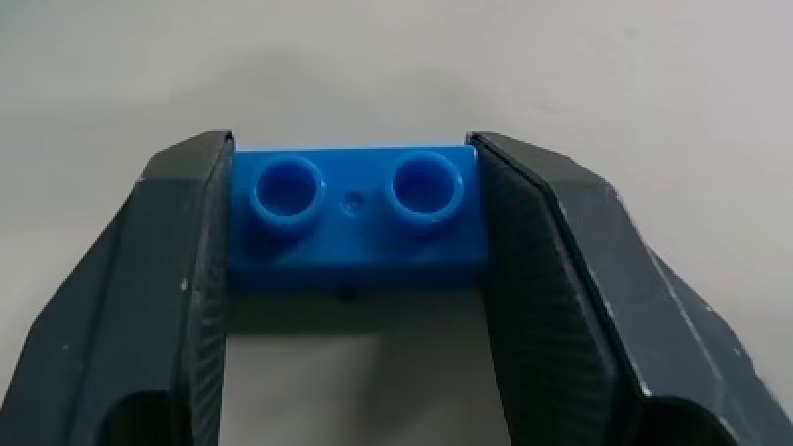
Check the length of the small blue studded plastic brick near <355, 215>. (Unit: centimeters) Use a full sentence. A ruler laid along the small blue studded plastic brick near <355, 215> would read about 3.2 centimeters.
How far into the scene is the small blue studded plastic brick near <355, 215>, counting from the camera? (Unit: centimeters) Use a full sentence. The small blue studded plastic brick near <355, 215> sits 9.4 centimeters from the camera.
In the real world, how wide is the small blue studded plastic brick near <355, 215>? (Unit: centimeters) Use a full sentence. Edge to edge, the small blue studded plastic brick near <355, 215> spans 1.7 centimeters.
